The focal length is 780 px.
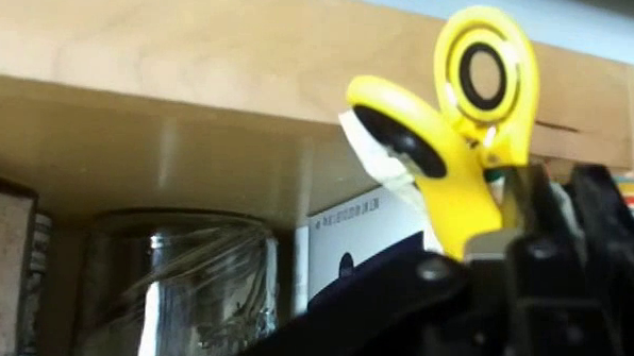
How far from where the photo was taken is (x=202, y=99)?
0.705 feet

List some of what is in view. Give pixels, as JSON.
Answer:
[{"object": "yellow clip", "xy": [483, 75]}]

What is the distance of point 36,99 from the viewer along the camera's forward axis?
8.67 inches

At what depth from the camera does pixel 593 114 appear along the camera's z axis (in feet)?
0.873

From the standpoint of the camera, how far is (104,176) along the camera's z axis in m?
0.317

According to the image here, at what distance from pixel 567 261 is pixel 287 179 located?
203 millimetres

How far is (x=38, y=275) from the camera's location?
403 mm

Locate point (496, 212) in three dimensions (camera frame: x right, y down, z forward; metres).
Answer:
(0.041, 0.008, 0.177)

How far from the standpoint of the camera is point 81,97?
214 mm

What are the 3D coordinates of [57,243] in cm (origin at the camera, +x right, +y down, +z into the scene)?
(-13.3, 3.4, 43.0)

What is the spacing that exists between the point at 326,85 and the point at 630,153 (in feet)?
0.391

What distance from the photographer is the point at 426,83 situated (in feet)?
0.795

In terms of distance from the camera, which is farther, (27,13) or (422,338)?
(27,13)

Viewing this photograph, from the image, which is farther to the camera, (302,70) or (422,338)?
(302,70)

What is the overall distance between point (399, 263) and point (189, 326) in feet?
0.934

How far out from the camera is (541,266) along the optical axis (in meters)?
0.120

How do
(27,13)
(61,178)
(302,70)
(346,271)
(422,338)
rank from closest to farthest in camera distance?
(422,338) → (27,13) → (302,70) → (61,178) → (346,271)
